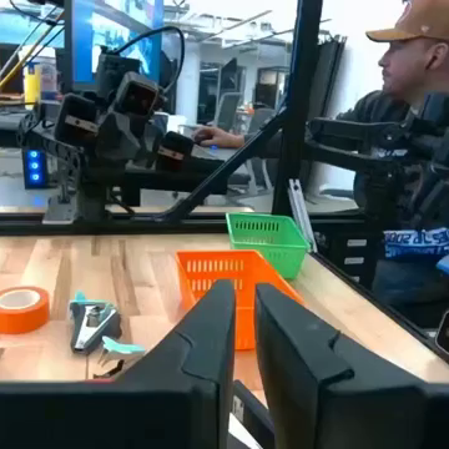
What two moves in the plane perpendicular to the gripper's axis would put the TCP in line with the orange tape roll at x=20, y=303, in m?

Left 0.214 meters and down 0.170 meters.

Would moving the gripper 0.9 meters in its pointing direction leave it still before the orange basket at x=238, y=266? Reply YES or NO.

NO.

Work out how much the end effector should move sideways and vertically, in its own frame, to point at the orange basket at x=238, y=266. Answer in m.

Right 0.028 meters and down 0.173 meters.

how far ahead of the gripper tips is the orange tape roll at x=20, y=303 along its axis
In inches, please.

About 11.1 inches.

